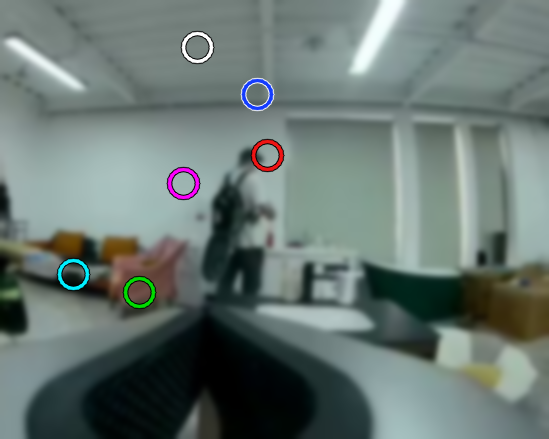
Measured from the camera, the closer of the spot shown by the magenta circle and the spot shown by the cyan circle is the spot shown by the cyan circle.
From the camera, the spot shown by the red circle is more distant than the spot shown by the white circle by 1.17 m.
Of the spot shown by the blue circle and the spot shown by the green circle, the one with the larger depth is the spot shown by the blue circle.
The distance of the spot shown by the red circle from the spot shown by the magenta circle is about 1.15 m.
